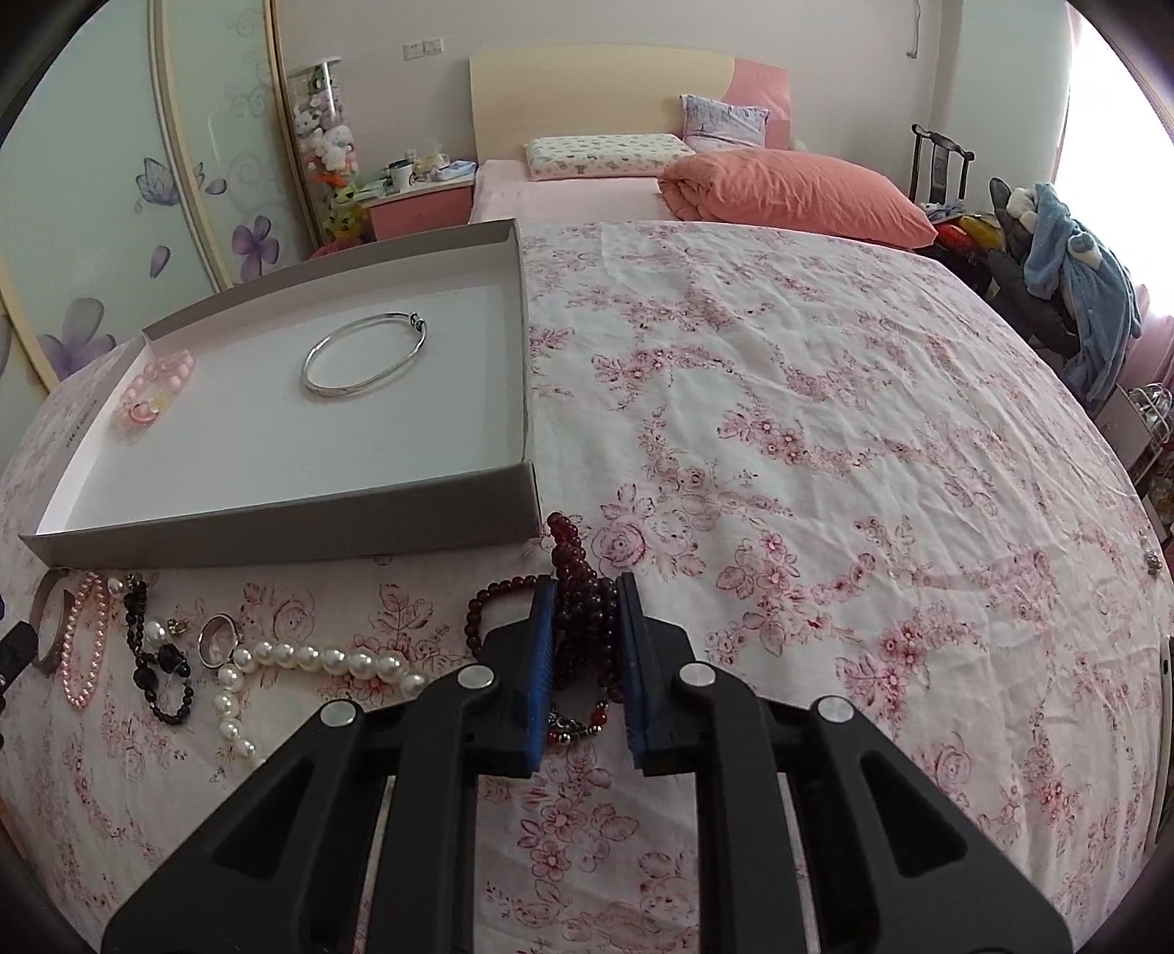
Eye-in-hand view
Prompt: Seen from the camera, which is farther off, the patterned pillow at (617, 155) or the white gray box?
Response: Probably the patterned pillow.

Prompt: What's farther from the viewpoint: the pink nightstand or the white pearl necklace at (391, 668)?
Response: The more distant is the pink nightstand.

